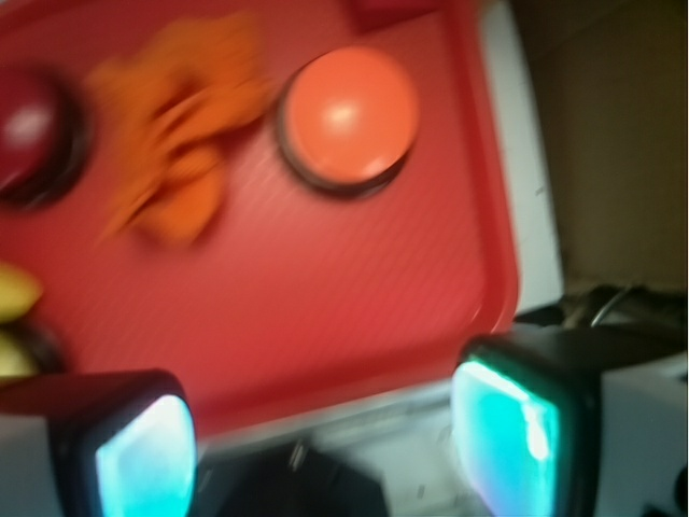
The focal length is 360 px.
Measured in 3D, the distance from the orange button at [350, 105] to the red tray at [314, 301] is 119 mm.
Relative to the camera, the orange cloth at [195, 86] sits at a depth of 169 mm.
The real-world width of the orange button at [350, 105] is close to 74 mm.
